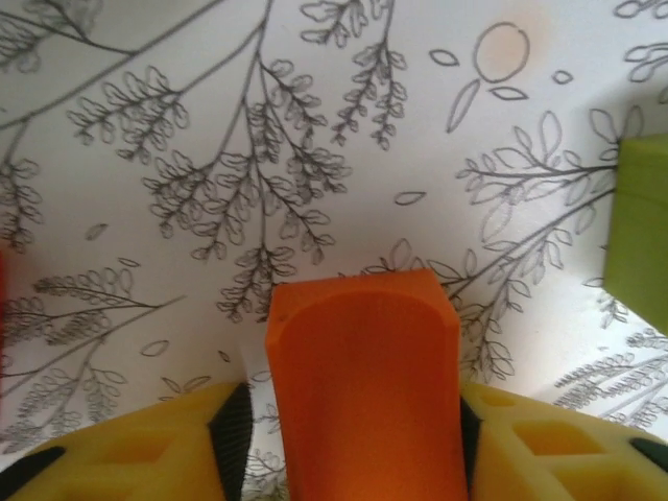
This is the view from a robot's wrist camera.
Of point (606, 378) and point (493, 103), the one with the larger depth is point (606, 378).
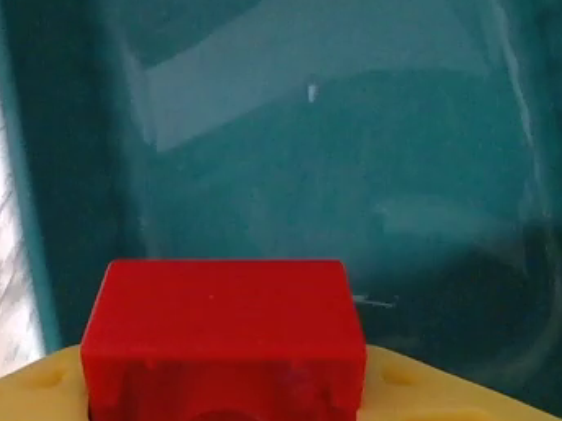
Of point (187, 98) and point (356, 363), the one with the larger depth is point (187, 98).
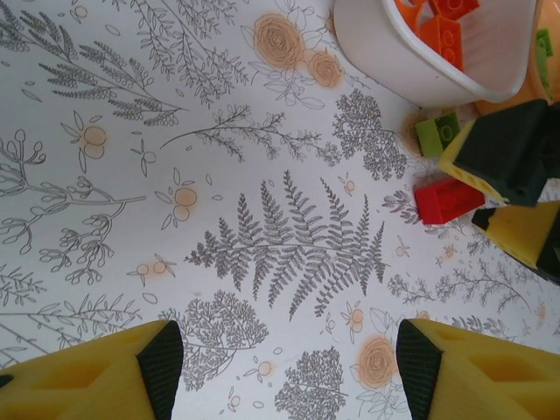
Of point (543, 177) and point (309, 116), the one with the larger depth is point (309, 116).
